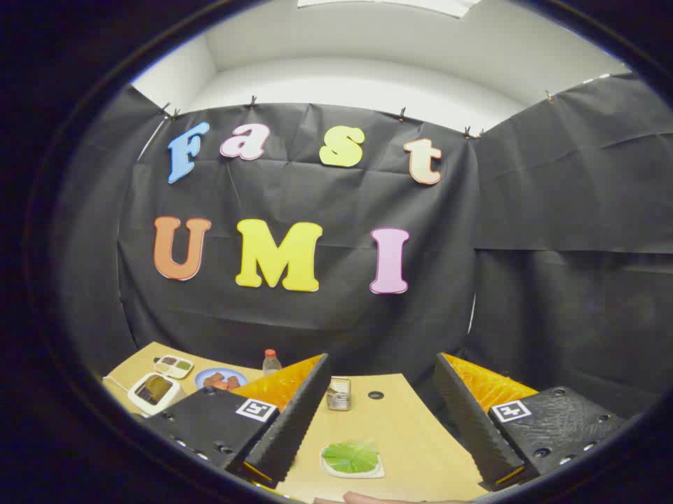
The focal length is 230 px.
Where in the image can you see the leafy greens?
(352, 456)

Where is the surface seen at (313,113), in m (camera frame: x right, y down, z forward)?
(-0.167, -0.786, 0.925)

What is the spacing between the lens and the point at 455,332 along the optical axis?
912 mm

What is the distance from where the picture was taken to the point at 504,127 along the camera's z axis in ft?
2.28

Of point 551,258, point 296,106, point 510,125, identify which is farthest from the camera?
point 296,106

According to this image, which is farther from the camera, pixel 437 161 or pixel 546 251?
pixel 437 161

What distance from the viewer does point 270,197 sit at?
91.1cm

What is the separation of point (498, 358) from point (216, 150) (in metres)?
1.70

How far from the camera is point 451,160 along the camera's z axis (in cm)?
96.1

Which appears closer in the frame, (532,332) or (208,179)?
(532,332)

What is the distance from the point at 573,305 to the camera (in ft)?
1.28

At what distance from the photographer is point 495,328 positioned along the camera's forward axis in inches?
29.46

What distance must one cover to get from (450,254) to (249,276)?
89.5cm

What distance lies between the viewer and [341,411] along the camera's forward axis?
1.729ft

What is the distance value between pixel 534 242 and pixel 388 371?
922 mm

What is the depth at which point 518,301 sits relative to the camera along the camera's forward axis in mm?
653

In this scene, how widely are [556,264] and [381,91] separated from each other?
52.58 inches

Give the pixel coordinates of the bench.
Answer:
(415, 433)

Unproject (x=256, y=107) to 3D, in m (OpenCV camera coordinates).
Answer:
(-0.491, -0.860, 0.893)
